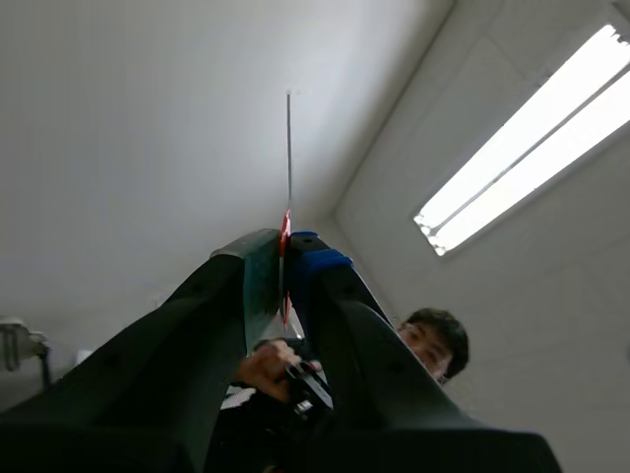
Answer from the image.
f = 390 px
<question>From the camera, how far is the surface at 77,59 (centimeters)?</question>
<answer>95.8 cm from the camera.</answer>
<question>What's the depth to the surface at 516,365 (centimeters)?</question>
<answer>It's about 209.2 cm away.</answer>
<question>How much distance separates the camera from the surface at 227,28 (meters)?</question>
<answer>1.099 m.</answer>
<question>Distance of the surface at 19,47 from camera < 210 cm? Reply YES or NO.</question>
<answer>YES</answer>
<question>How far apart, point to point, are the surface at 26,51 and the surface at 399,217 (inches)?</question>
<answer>Approximately 74.2 in.</answer>
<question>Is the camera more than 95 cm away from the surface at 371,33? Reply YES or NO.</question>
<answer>YES</answer>
